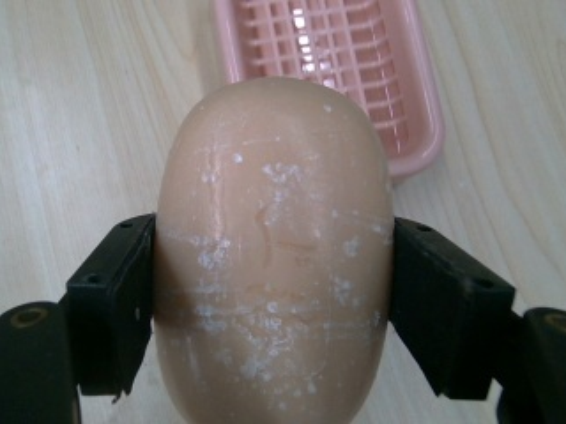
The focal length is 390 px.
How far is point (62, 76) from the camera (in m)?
0.19
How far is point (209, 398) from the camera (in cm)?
7.5
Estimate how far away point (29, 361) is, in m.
0.05
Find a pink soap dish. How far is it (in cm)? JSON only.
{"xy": [345, 45], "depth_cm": 17.8}
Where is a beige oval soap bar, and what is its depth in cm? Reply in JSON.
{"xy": [275, 216], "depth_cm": 7.2}
